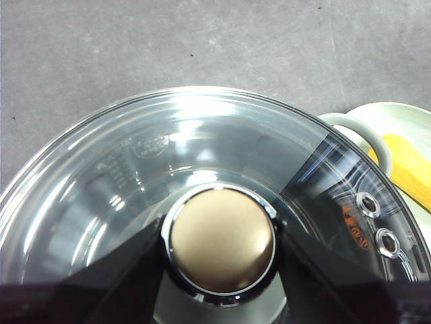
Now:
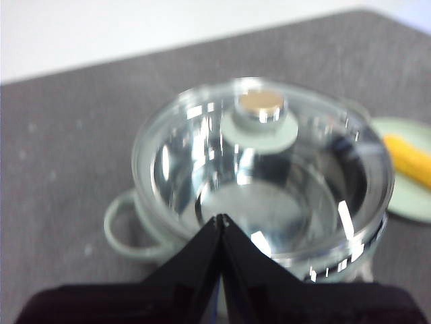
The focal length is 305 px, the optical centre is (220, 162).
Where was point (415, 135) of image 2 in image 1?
[417, 125]
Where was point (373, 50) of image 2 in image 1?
out of view
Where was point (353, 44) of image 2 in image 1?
out of view
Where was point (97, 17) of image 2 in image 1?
out of view
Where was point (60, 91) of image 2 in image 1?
out of view
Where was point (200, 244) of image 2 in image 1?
on the gripper
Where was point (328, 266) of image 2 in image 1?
out of view
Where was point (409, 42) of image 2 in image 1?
out of view
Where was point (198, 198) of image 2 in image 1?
hidden
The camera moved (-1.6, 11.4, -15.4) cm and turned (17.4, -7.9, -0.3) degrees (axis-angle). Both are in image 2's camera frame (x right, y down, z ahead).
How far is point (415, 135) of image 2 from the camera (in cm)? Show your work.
Match in image 1: (417, 125)
Lens distortion: small
With the camera's turn undone = (417, 125) rotated by (-17.4, 7.9, 0.3) degrees = (486, 221)
Shift in y = 221 - 135 = 86 px
Pixels from centre = 221 - 162 = 59 px
Depth = (focal length * move down - pixels from centre * move ahead) / shift = (305 * 11.4 - 59 * (-15.4)) / 86 = (3477 - (-908.6)) / 86 = 4385.6 / 86 = 51.0 cm
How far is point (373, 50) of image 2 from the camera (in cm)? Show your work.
Match in image 1: out of view, so can't triangulate
Depth ~ 73.6 cm
